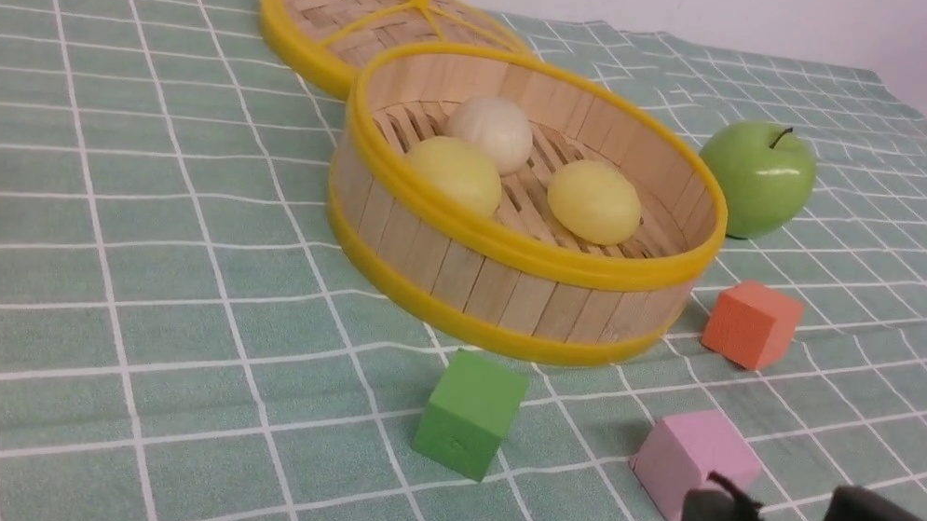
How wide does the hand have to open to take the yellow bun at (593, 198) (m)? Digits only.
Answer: 0.055
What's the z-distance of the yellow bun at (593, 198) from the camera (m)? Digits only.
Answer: 0.462
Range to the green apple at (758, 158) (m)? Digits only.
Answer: 0.540
